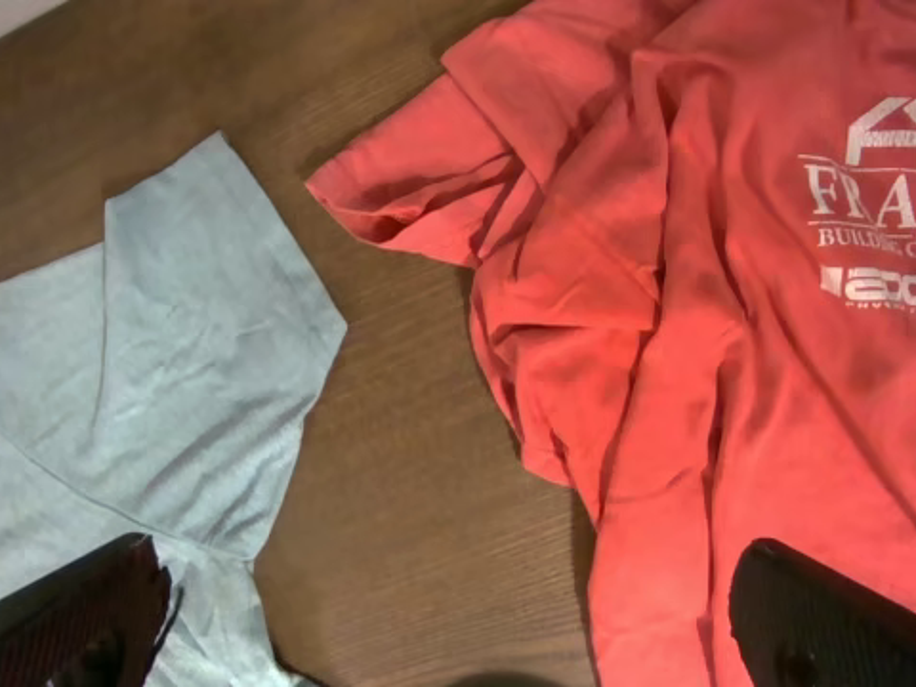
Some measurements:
**Estimate the left/right move needed to align the gripper with the red T-shirt at (x=739, y=182). Use millimeters. A rough figure will do.**
right: 125

**Quick one: depth of the red T-shirt at (x=739, y=182) (millimeters)? A rough figure will do. Number only.**
266

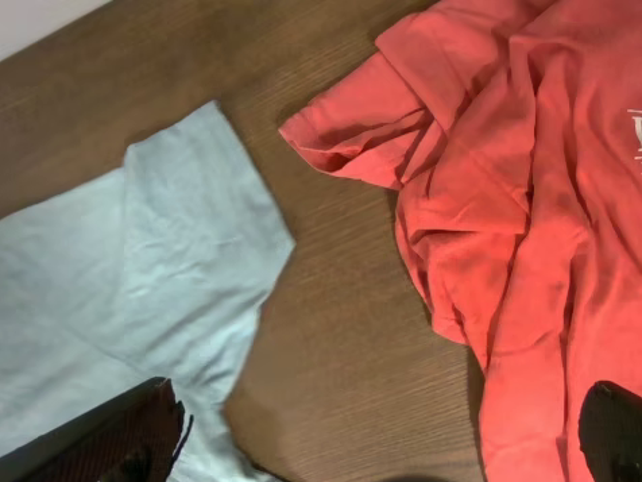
**Estimate the left/right move needed to align the gripper with the red T-shirt at (x=581, y=130). Use millimeters. A rough figure will do.**
right: 123

**Quick one: depth of the red T-shirt at (x=581, y=130) (millimeters)? A rough figure will do. Number only.**
266

